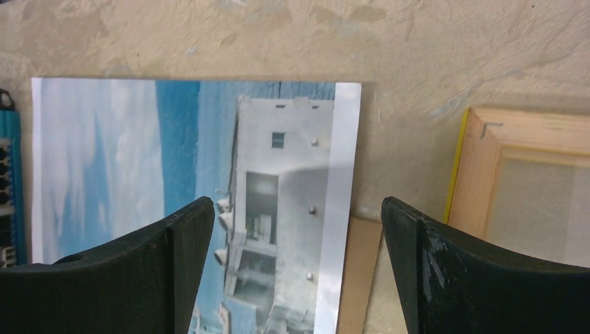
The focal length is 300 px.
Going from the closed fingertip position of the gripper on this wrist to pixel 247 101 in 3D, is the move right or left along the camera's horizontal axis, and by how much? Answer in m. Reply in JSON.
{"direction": "left", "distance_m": 0.032}

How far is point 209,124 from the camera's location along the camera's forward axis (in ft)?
0.67

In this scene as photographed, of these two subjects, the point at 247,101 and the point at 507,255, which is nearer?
the point at 507,255

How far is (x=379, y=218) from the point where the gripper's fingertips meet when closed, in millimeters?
51

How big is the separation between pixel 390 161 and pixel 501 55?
71 millimetres

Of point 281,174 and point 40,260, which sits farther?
point 40,260

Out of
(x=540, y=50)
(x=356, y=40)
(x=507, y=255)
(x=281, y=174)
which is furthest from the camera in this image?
(x=281, y=174)

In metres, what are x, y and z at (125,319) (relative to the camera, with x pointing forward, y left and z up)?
(0.075, 0.044, -0.037)

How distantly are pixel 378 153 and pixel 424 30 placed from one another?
66 millimetres

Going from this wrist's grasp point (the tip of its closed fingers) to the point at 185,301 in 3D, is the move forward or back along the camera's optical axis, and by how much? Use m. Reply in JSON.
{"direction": "back", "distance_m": 0.036}

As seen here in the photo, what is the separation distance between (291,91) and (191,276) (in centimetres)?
11.5

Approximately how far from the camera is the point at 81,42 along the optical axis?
0.807ft

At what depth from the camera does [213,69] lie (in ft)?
0.66

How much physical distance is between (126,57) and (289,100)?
0.14 m

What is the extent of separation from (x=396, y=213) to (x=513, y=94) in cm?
8.1

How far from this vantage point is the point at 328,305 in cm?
18.0

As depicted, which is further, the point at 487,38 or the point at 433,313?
the point at 487,38

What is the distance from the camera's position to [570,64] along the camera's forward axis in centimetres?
13.2

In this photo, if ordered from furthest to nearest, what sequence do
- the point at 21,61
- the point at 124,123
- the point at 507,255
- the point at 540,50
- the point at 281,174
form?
the point at 21,61
the point at 124,123
the point at 281,174
the point at 540,50
the point at 507,255

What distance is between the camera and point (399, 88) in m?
0.16

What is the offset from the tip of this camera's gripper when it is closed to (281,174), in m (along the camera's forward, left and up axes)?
(0.037, 0.010, 0.014)

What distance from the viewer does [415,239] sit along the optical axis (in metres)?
0.11

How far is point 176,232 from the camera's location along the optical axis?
0.342 ft

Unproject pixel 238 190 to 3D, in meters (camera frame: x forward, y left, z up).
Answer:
(0.198, 0.041, -0.012)

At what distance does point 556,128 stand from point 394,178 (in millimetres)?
71

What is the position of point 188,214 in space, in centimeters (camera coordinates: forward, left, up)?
(11.6, 4.3, -1.6)

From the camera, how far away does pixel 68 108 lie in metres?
0.26
